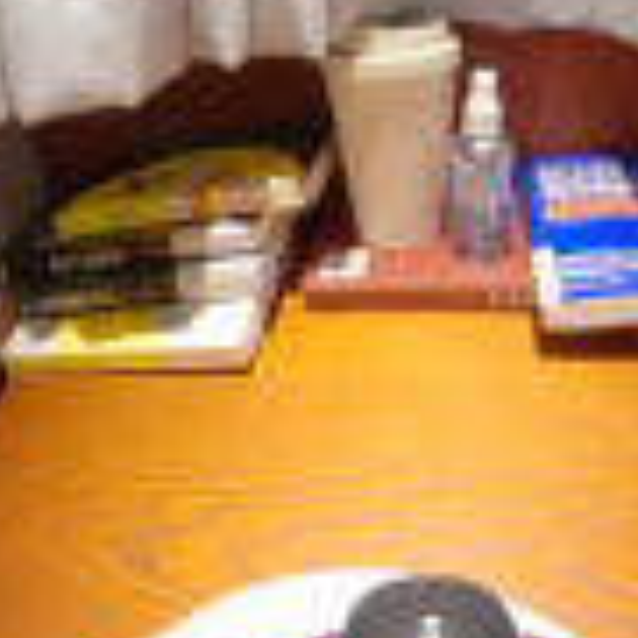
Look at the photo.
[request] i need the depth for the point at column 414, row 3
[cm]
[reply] ~37.9cm
